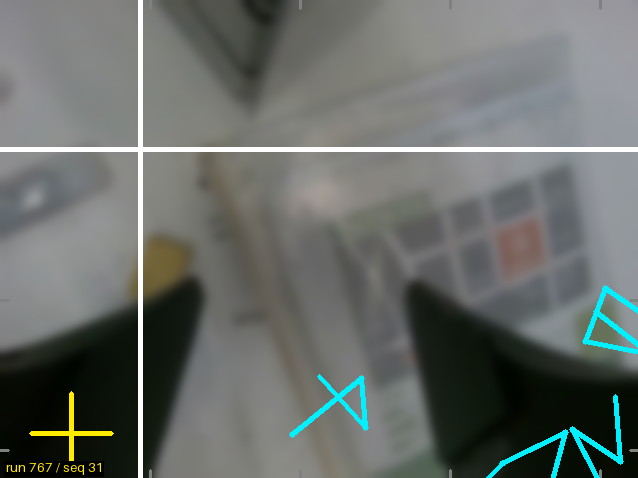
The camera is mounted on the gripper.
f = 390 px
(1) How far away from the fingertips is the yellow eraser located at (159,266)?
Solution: 3.6 in
